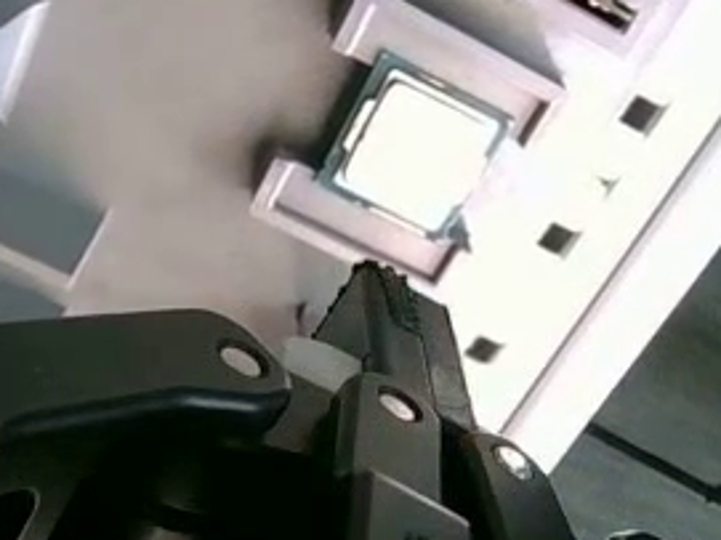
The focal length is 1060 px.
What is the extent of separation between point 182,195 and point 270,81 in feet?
0.130

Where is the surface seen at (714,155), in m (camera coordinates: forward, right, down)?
(0.294, 0.095, -0.030)

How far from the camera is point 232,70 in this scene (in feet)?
0.904

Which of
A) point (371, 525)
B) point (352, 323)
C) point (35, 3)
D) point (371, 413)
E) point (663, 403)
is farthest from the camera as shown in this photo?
point (663, 403)

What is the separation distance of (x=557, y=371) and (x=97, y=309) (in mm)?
138

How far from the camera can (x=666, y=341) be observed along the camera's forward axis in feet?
4.231

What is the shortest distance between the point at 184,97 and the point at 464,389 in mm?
157

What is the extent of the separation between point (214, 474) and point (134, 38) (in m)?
0.185

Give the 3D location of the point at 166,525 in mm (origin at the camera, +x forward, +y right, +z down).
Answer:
(109, -21, 27)

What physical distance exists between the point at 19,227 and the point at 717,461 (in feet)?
4.141

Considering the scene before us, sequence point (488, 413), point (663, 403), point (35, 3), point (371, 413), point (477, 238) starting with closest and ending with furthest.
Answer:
point (371, 413) < point (35, 3) < point (477, 238) < point (488, 413) < point (663, 403)

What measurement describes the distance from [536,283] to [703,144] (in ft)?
0.190

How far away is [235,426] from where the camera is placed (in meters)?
0.110

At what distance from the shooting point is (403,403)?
0.127 meters

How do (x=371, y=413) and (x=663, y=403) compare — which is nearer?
(x=371, y=413)

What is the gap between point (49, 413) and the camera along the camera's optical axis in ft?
0.304

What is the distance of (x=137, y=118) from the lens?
28.0 cm

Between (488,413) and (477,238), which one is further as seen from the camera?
(488,413)

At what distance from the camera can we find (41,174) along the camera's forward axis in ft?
0.939

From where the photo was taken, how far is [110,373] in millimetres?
102

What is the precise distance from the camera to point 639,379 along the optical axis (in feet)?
4.303

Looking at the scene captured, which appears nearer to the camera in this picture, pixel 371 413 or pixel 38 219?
pixel 371 413

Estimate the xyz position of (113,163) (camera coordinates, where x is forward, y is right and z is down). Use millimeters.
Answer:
(286, -66, -28)
